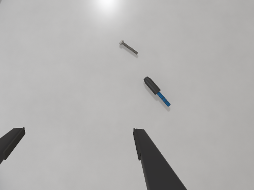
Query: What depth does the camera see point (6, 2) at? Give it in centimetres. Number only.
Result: 40.4
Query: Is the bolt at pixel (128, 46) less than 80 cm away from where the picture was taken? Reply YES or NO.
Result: YES
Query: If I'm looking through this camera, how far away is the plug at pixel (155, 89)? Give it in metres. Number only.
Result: 0.376
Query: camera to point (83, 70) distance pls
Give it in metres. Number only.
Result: 0.386
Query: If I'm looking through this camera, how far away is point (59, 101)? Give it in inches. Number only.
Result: 14.6
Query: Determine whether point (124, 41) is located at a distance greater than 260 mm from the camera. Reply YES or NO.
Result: YES
